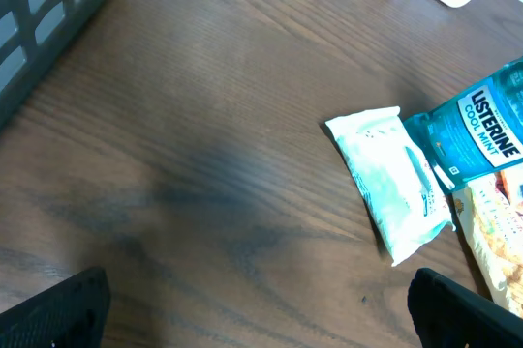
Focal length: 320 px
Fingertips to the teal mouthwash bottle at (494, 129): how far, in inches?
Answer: I'd put it at 8.8 in.
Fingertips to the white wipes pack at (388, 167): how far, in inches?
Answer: I'd put it at 7.1 in.
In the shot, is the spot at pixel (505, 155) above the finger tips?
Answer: Yes.
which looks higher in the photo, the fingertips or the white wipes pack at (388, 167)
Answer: In the photo, the white wipes pack at (388, 167) appears higher than the fingertips.
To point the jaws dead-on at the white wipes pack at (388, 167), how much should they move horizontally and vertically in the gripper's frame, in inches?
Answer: Go 4.0 in right and 1.1 in down.
